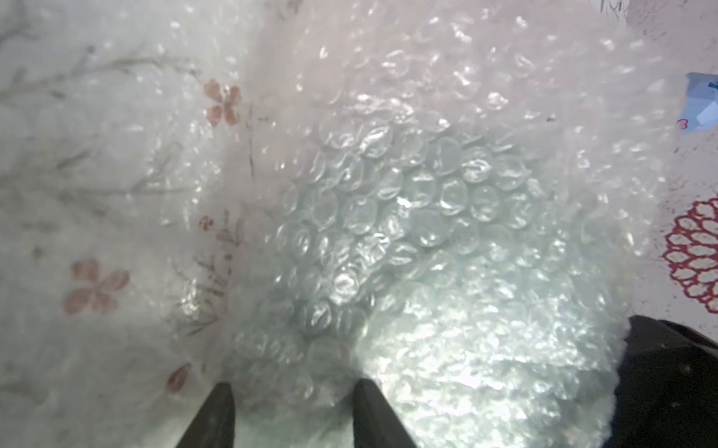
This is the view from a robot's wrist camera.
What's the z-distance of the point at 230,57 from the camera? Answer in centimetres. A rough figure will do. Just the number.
8
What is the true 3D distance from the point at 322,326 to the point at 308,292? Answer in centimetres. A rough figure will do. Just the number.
1
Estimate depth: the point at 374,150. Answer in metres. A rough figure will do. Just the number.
0.10
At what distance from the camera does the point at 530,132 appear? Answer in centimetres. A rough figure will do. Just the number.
12
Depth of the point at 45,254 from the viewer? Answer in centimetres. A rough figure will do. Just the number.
6
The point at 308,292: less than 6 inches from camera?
Yep.
